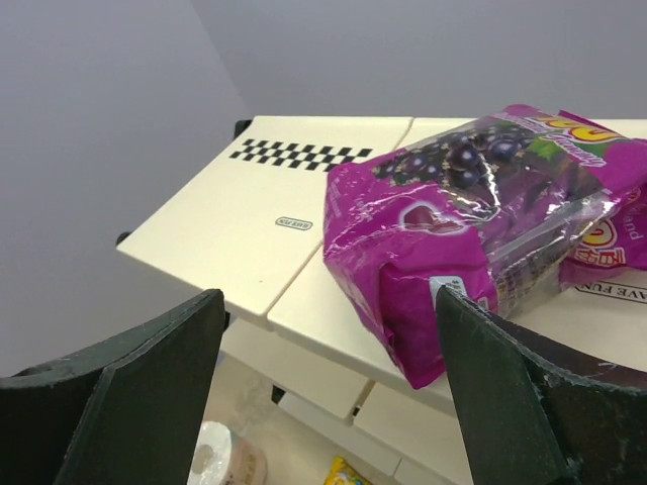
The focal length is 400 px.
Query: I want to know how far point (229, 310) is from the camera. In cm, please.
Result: As far as I can tell, point (229, 310) is 30.6 centimeters from the camera.
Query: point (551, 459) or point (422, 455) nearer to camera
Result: Of point (551, 459) and point (422, 455), nearest the camera position is point (551, 459).
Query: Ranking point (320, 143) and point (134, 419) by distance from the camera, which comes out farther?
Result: Between point (320, 143) and point (134, 419), the object deeper in the scene is point (320, 143).
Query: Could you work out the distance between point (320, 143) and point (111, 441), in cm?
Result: Measured in 3D, the distance from point (320, 143) to point (111, 441) is 37.1 centimeters.
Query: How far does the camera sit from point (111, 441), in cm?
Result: The camera is separated from point (111, 441) by 7.5 centimeters.
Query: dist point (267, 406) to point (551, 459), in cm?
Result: The real-world distance between point (267, 406) and point (551, 459) is approximately 71.3 centimeters.
